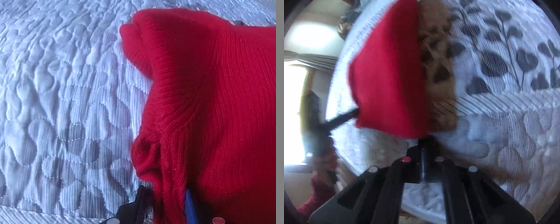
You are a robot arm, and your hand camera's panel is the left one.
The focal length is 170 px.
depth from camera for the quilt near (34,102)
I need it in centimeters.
Looks like 13.4 cm.
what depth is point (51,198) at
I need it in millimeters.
102 mm from the camera.
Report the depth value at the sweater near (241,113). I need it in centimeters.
The sweater near (241,113) sits about 11.1 cm away.
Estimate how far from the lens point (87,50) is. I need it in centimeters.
17.0 cm or so.
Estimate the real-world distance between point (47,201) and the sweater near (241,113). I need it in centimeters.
roughly 16.0 cm
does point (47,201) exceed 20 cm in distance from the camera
No.
